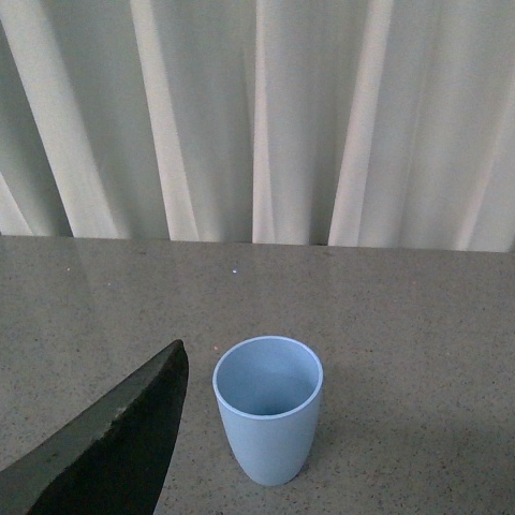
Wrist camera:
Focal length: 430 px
Would you mind estimating how wide the blue cup at pixel (268, 378) is? No need to be exact. Don't use digits. sixty-seven millimetres
Measure the blue cup at pixel (268, 378) for me, longest side. No need to be exact. Don't use digits. one hundred eighteen millimetres
